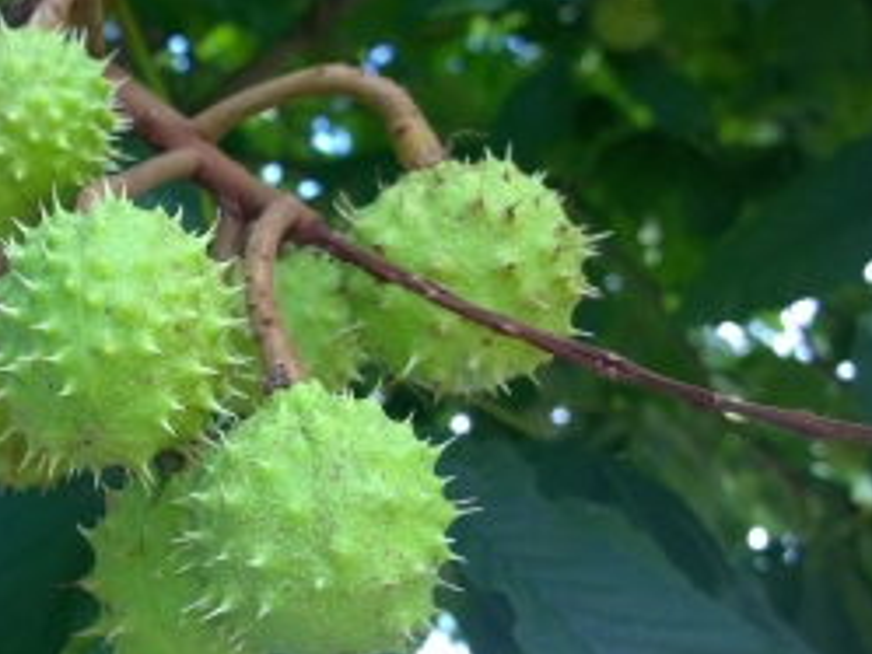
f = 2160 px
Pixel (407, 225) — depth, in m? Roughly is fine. 0.39
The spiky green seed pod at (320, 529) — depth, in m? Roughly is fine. 0.35
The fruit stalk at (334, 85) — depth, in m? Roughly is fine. 0.42
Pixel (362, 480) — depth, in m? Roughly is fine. 0.35
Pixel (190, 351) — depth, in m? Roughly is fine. 0.36
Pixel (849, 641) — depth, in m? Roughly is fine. 0.52
